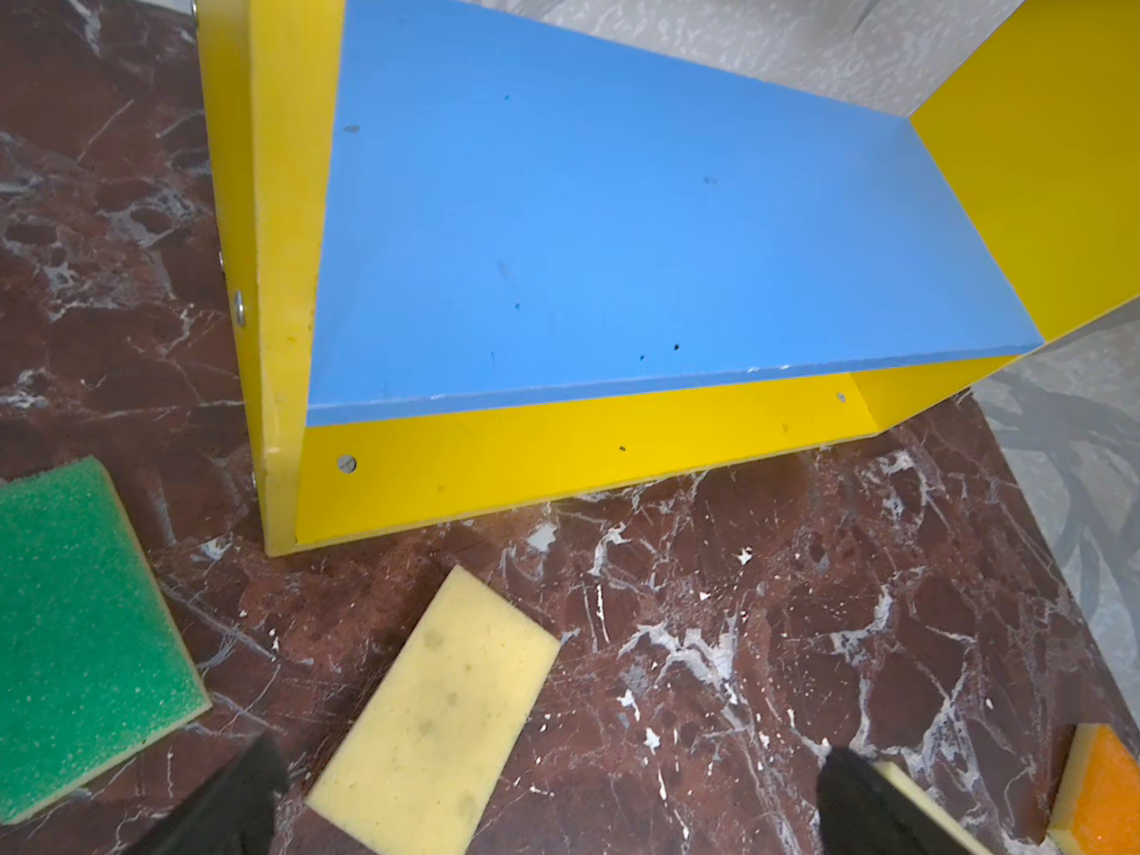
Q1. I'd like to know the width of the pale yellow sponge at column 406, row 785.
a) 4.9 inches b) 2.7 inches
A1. b

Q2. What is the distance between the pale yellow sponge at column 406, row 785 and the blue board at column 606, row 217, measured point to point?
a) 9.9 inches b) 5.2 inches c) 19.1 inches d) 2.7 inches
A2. a

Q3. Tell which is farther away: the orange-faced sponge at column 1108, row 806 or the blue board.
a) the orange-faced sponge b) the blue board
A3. a

